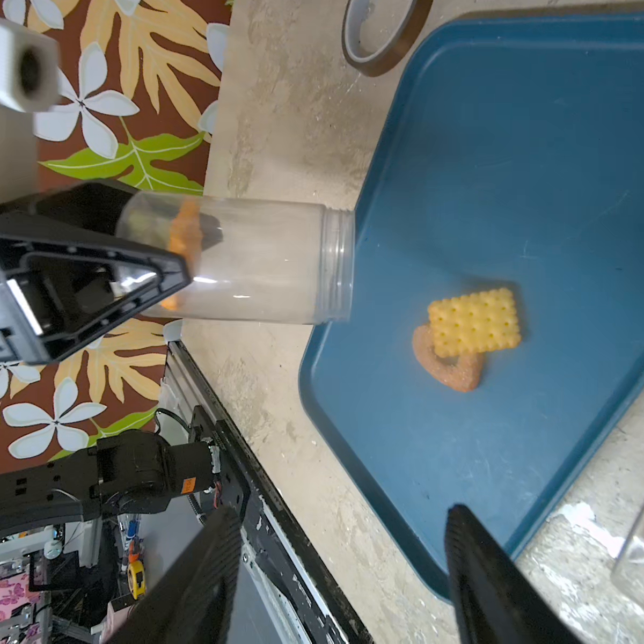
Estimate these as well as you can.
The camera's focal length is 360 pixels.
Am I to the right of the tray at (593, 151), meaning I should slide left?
no
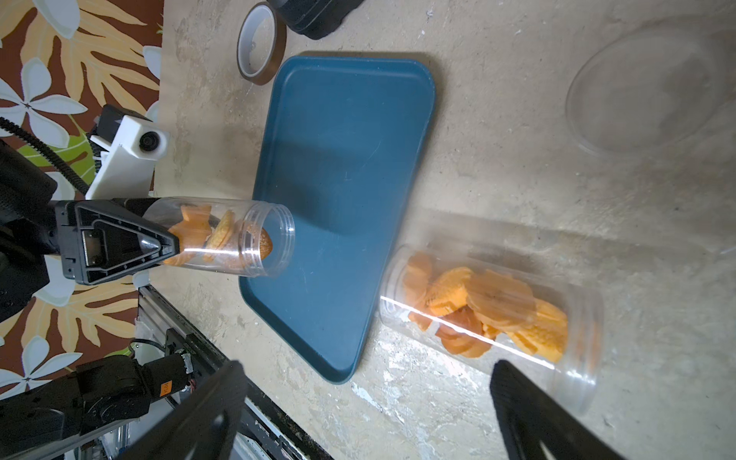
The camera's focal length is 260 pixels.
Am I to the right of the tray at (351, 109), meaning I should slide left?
yes
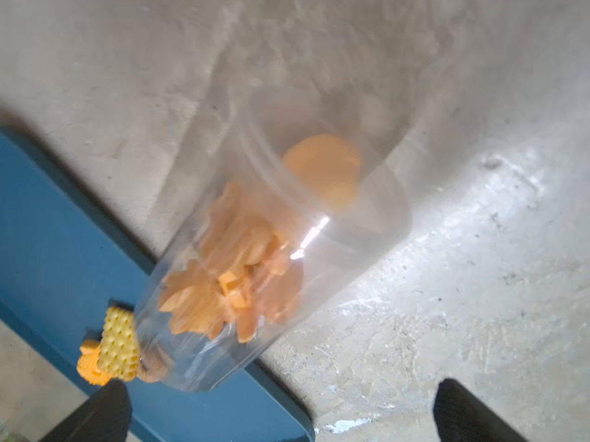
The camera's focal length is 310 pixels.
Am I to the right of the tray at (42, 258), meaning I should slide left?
yes
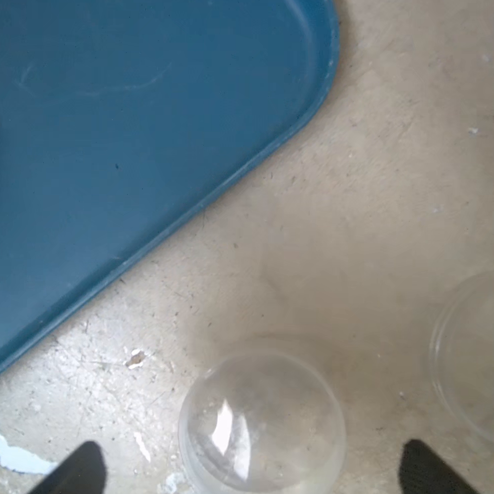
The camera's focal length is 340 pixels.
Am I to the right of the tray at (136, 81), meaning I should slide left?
yes
